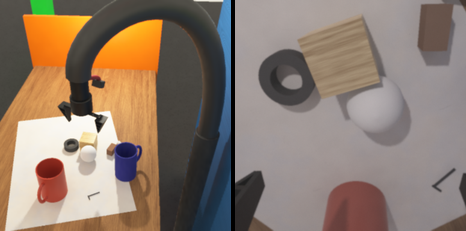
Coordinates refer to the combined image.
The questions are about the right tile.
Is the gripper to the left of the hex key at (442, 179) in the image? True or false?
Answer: true
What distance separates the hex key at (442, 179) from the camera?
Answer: 0.31m
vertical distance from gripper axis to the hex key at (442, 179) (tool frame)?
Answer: down: 0.13m
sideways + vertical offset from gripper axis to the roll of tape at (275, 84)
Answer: left: 0.09m / up: 0.00m
